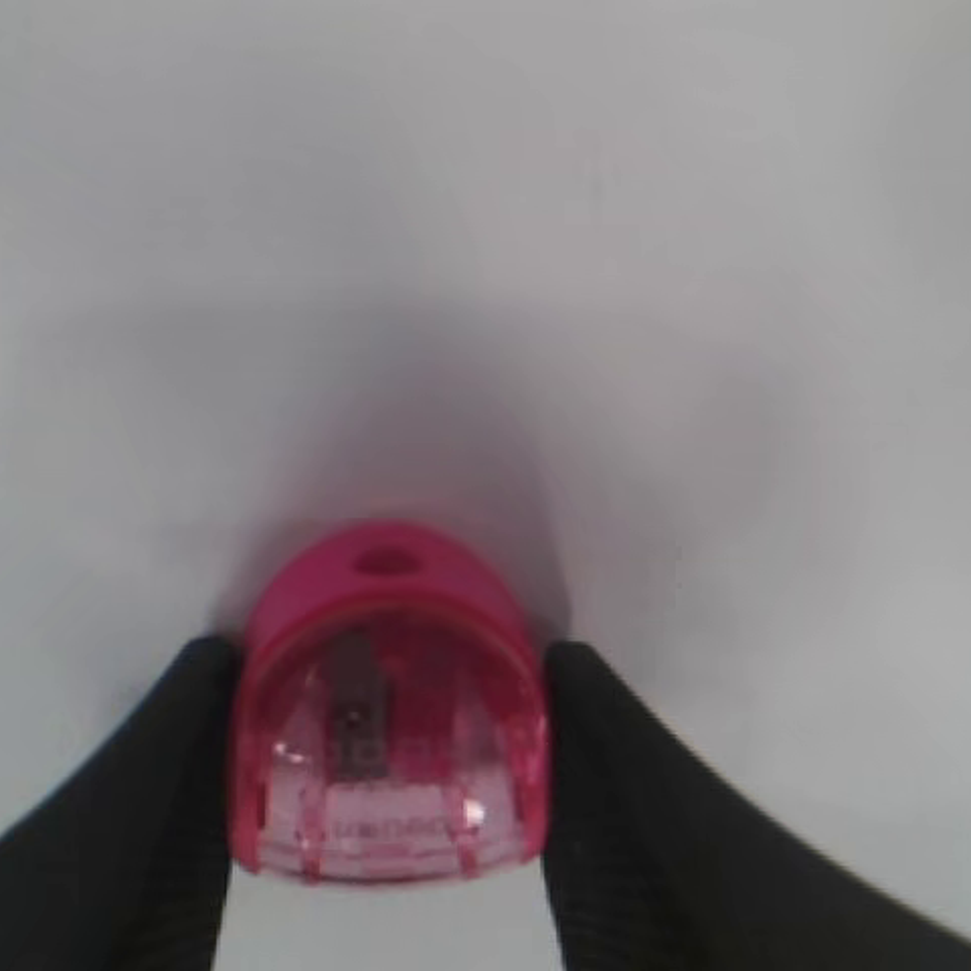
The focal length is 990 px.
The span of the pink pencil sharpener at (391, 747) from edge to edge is 3.3 cm.
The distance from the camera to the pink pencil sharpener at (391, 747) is 10.7 cm.
